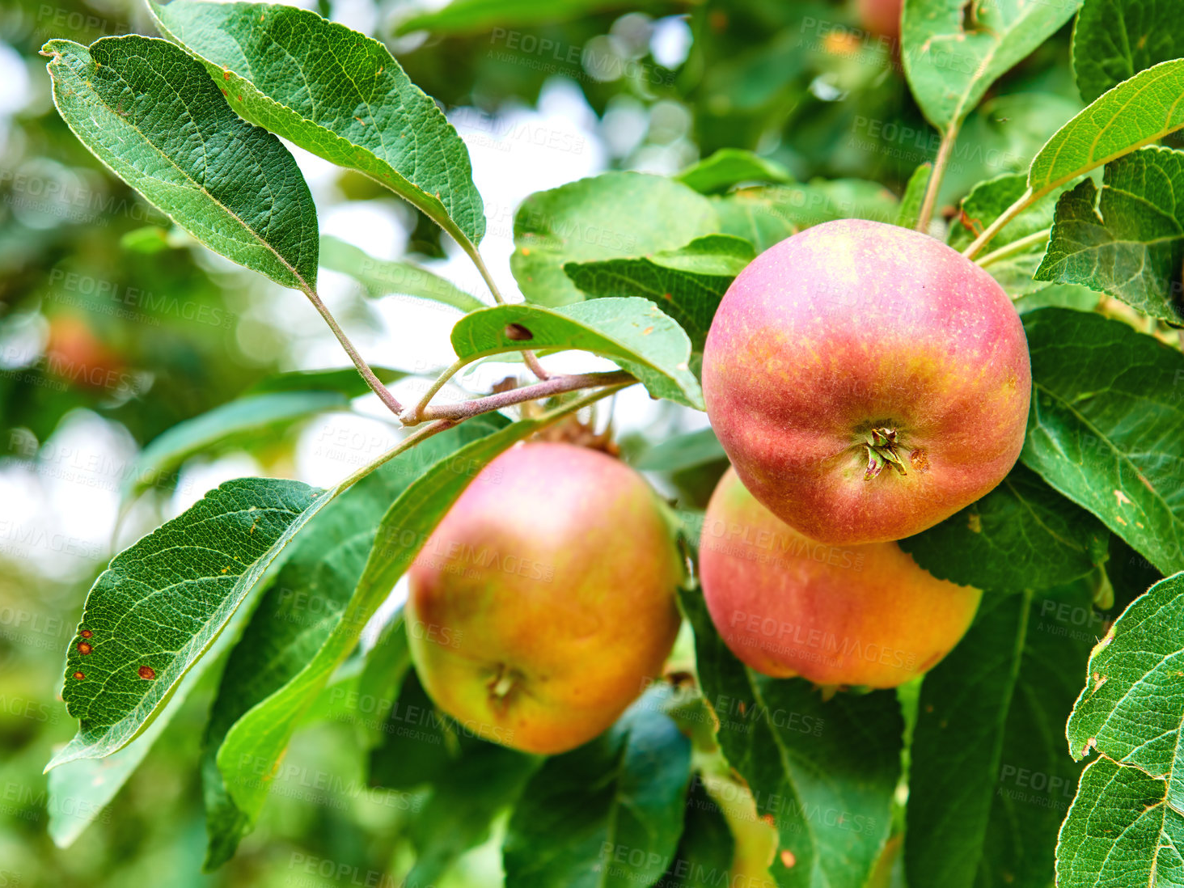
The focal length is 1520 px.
A grasp on the red apple at pixel x=868, y=382 requires a jaw opening of about 7 centimeters.
Based on the photo, the length of the green leaf at pixel x=356, y=613 is estimated at 13 centimeters.
In this image, the depth of the leaf with hole at pixel x=593, y=335 is roughly 31 centimeters.
The camera's distance to the red apple at pixel x=868, y=382 comes out to 32 centimeters.
